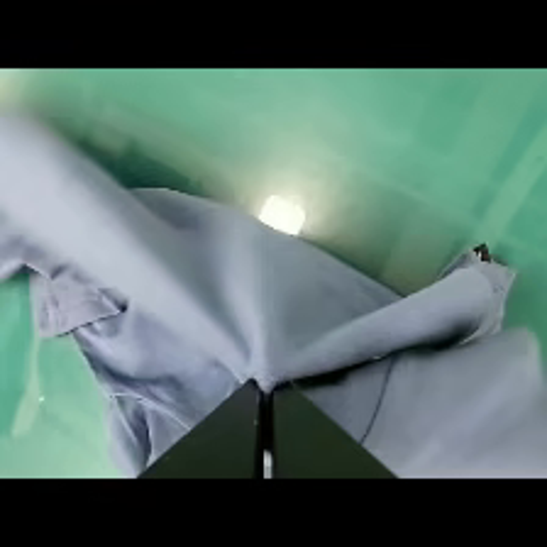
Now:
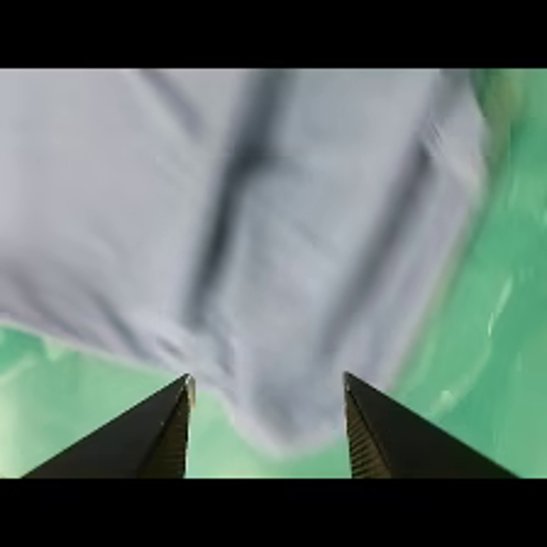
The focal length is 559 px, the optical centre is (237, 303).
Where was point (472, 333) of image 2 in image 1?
out of view
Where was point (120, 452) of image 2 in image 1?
on the gripper
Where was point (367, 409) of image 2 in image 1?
on the gripper
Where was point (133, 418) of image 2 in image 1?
on the gripper
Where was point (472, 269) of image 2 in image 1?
out of view
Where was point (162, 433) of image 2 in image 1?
on the gripper
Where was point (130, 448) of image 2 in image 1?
on the gripper
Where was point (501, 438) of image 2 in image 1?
out of view
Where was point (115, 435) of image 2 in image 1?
on the gripper
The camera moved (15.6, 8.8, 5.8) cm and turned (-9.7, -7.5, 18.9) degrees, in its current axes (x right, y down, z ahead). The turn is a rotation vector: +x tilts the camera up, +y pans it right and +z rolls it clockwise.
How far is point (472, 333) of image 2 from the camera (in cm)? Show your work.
Same point in image 1: out of view, so can't triangulate
Estimated depth: about 31.4 cm
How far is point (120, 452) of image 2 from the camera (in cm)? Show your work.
Same point in image 1: it moves with the camera, so can't triangulate
Estimated depth: about 11.5 cm
